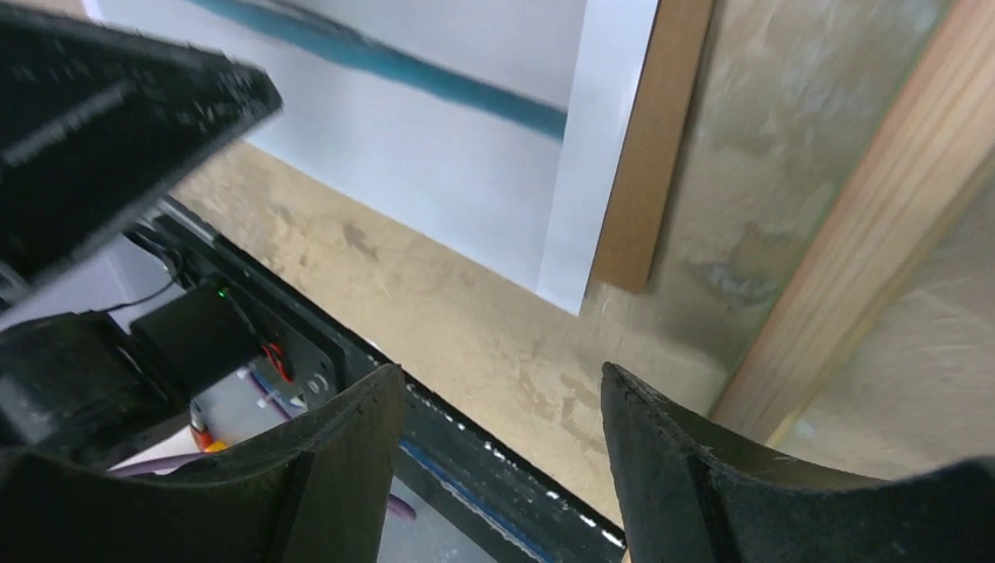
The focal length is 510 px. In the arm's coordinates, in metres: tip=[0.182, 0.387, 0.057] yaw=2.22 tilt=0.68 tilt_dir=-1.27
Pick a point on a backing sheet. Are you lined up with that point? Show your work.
Backing sheet: at (651, 141)
Spot straight below the gripper: (569, 314)
Error right in the image ≈ 0.021 m
Error up in the image ≈ 0.064 m
Image right, in the arm's axes = (cos(yaw), sin(yaw)) = (cos(2.22), sin(2.22)) = (-0.605, 0.797)
Image up, in the arm's axes = (-sin(yaw), cos(yaw)) = (-0.797, -0.605)
Move = error right * image right + error up * image up = 0.021 * (-0.605, 0.797) + 0.064 * (-0.797, -0.605) = (-0.064, -0.022) m
Target = tip + move = (0.182, 0.387) + (-0.064, -0.022) = (0.118, 0.365) m
Length of the move = sqrt((-0.064)^2 + (-0.022)^2) = 0.068 m
Lined up (within 0.02 m)? 0.068 >= 0.02, so no
